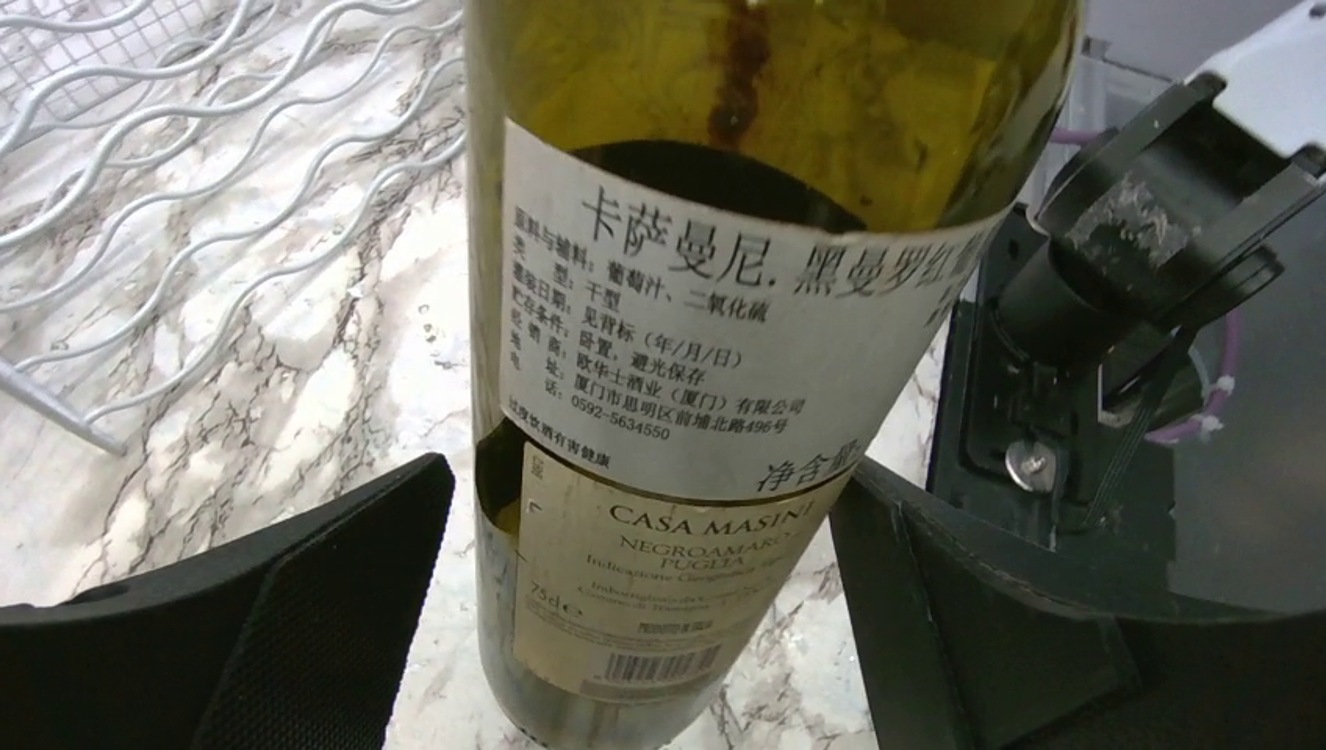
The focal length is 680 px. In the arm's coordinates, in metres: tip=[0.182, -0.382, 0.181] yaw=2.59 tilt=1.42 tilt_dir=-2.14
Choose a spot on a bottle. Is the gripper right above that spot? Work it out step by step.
Bottle: pixel (752, 160)
Going straight down, the gripper lands at: (636, 468)
Error right in the image ~ 0.004 m
Error up in the image ~ -0.009 m (measured parallel to the ground, though from here the point appears above the landing spot)
Image right, in the arm's axes = (cos(yaw), sin(yaw)) = (cos(2.59), sin(2.59)) = (-0.852, 0.524)
Image up, in the arm's axes = (-sin(yaw), cos(yaw)) = (-0.524, -0.852)
Move = error right * image right + error up * image up = 0.004 * (-0.852, 0.524) + (-0.009) * (-0.524, -0.852) = (0.001, 0.010) m
Target = tip + move = (0.182, -0.382) + (0.001, 0.010) = (0.183, -0.372) m
Distance to move = sqrt(0.001**2 + 0.010**2) = 0.010 m
Lined up (within 0.02 m)? 0.010 < 0.02, so yes
